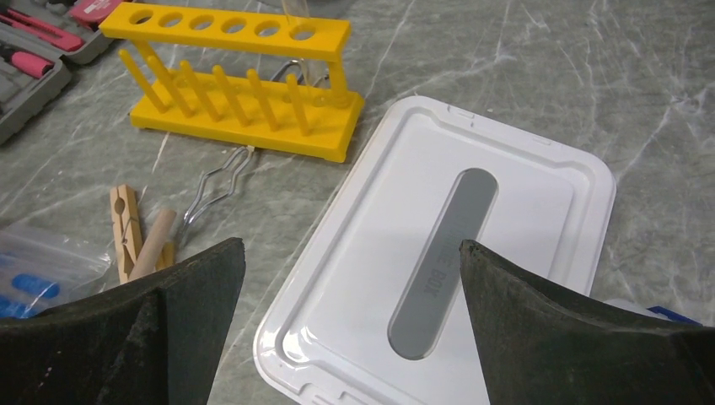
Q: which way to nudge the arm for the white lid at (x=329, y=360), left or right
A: Left.
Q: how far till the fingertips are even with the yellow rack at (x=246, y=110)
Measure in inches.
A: ~8.6 inches.
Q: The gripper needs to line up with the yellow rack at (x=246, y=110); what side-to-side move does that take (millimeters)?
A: 112 millimeters left.
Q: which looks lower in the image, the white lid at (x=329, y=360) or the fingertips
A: The white lid at (x=329, y=360).
